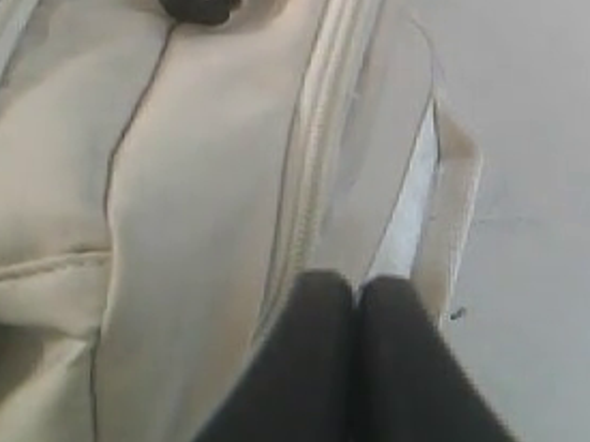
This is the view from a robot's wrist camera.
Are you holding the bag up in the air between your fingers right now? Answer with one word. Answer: No
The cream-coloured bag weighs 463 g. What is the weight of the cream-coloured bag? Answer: The cream-coloured bag weighs 463 g.
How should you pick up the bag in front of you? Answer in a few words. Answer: Grip its fabric loop and lift slowly.
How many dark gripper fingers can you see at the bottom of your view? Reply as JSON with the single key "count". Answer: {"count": 2}
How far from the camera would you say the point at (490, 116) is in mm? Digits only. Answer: 479
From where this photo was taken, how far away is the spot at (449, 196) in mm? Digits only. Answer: 421
